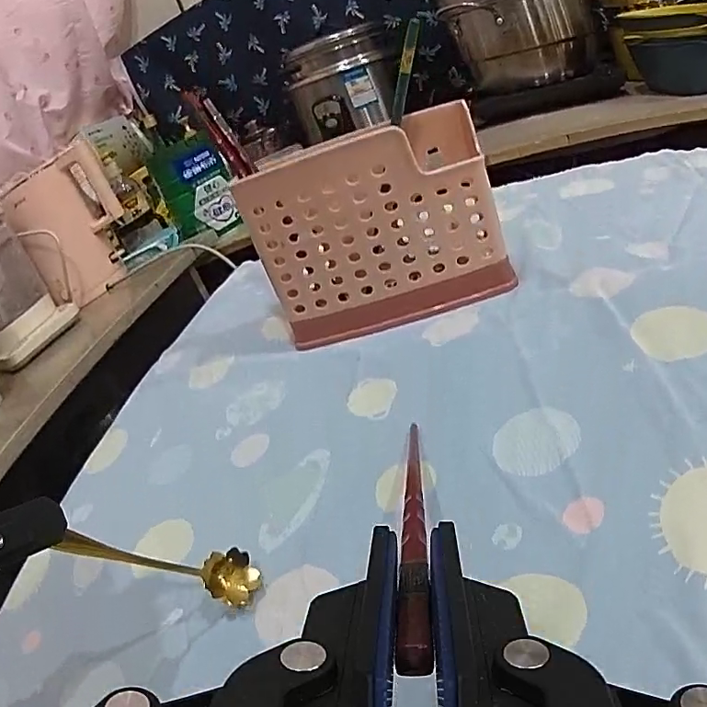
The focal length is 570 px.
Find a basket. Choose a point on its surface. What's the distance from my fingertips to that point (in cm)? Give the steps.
Where the fingertips would meet: at (421, 560), depth ≈ 12.9 cm
Basket: at (374, 232), depth ≈ 40.4 cm
Ahead = object depth - fingertip depth = 40.4 - 12.9 = 27.5 cm
Right of the fingertips ≈ -3.2 cm
Down from the fingertips ≈ -16.2 cm
Total distance = √(ahead² + right² + down²) = √(27.5² + (-3.2)² + (-16.2)²) = 32.1 cm
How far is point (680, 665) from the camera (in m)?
0.169
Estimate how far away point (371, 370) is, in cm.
39.0
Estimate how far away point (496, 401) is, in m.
0.320
